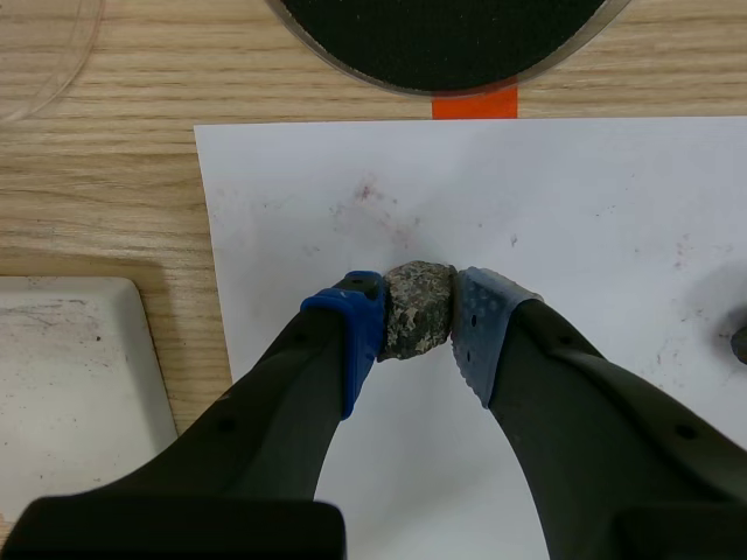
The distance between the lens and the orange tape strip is 10.6 cm.
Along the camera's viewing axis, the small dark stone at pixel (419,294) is 13.1 cm out.
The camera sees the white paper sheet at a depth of 11.7 cm.
